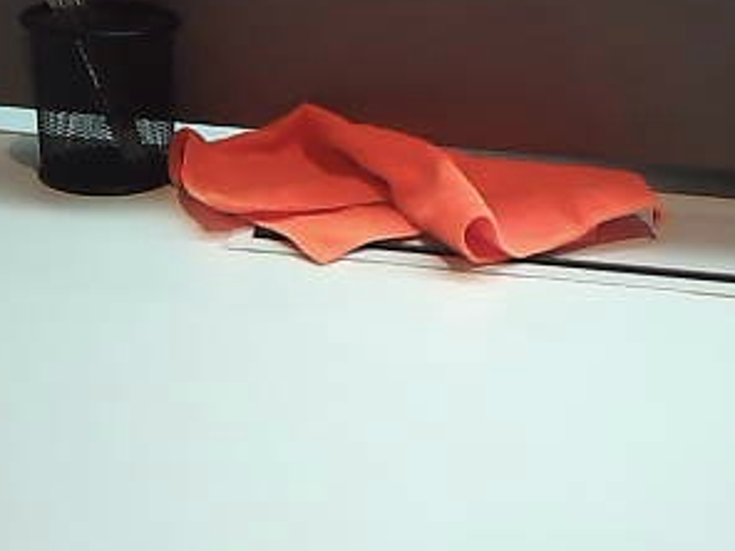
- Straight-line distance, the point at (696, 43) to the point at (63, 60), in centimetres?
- 37.8 cm
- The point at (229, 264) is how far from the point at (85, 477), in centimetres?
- 20.0 cm
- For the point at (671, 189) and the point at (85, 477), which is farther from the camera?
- The point at (671, 189)
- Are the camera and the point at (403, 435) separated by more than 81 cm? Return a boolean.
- False
